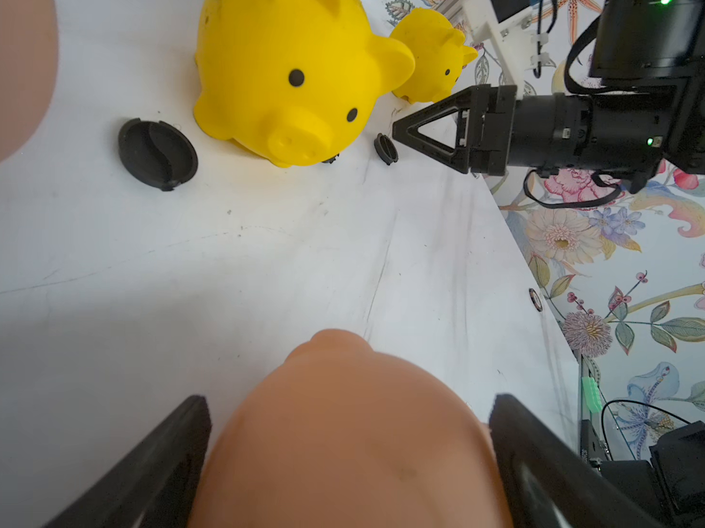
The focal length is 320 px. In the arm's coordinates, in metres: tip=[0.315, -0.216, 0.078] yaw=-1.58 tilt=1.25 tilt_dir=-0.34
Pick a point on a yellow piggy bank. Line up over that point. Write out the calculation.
Yellow piggy bank: pixel (293, 59)
Going straight down, the gripper lands at: (351, 415)
Error right in the picture: about -0.043 m
Error up in the picture: about 0.130 m
Picture right, in the arm's axes = (cos(yaw), sin(yaw)) = (cos(-1.58), sin(-1.58)) = (-0.009, -1.000)
Picture up, in the arm's axes = (-sin(yaw), cos(yaw)) = (1.000, -0.009)
Move = error right * picture right + error up * picture up = -0.043 * (-0.009, -1.000) + 0.130 * (1.000, -0.009) = (0.130, 0.042) m
Goal = tip + move = (0.315, -0.216) + (0.130, 0.042) = (0.445, -0.174) m
Length of the move = sqrt(0.130^2 + 0.042^2) = 0.137 m
Already lined up (within 0.02 m)? 0.137 >= 0.02, so no
